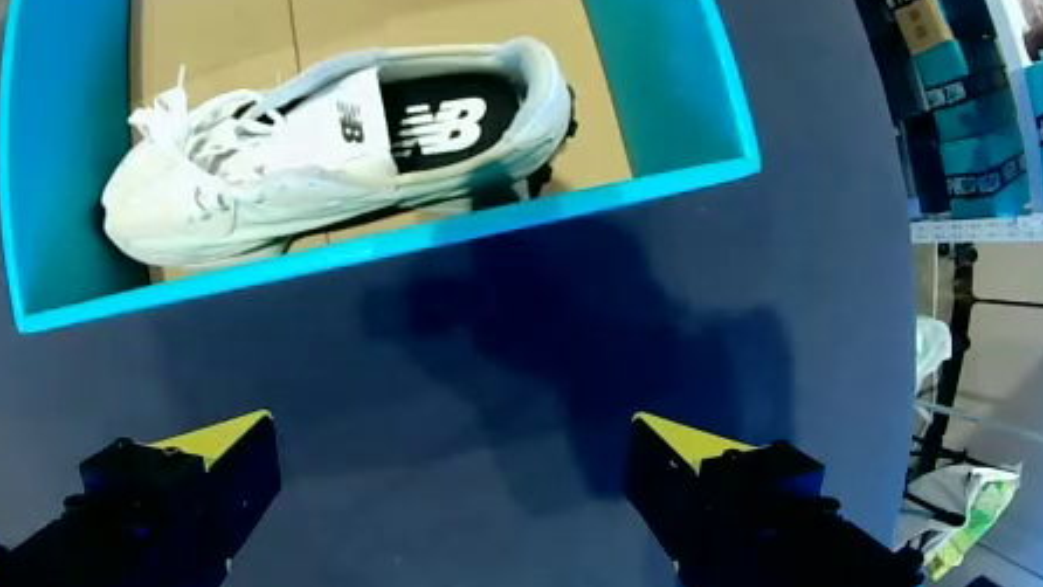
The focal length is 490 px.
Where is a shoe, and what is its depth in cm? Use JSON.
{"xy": [377, 134], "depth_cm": 21.4}
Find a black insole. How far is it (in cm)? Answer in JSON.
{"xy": [445, 118], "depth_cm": 27.4}
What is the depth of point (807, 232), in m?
0.327
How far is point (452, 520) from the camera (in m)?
0.320
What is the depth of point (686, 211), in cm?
32.4
